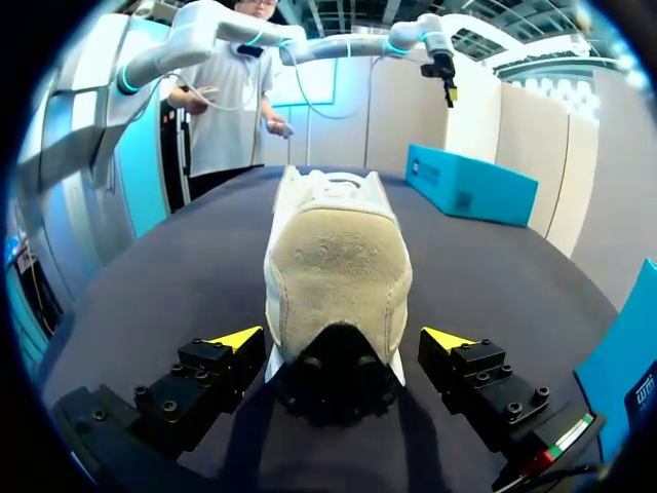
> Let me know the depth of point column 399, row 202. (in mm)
It's about 494 millimeters away.
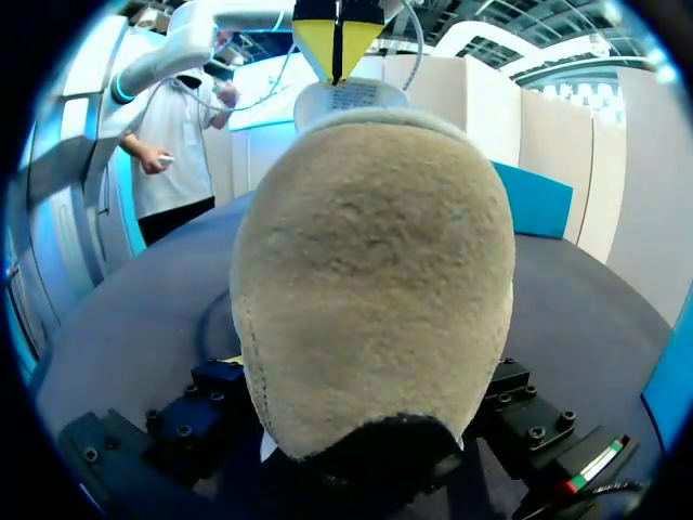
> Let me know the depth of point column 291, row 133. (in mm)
It's about 1588 millimeters away.
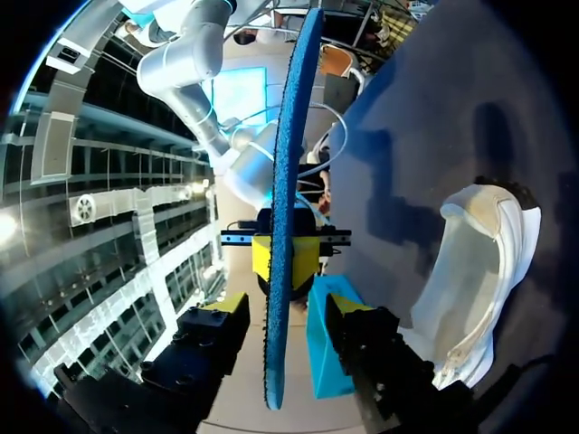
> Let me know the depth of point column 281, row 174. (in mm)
It's about 64 millimeters away.
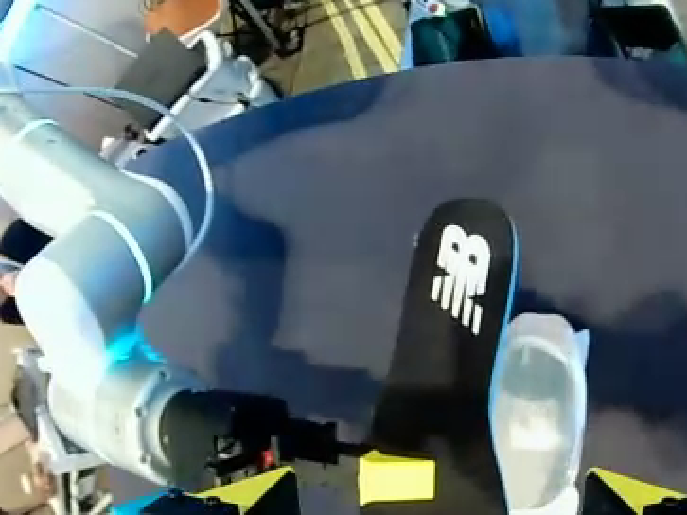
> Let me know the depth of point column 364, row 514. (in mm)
It's about 200 millimeters away.
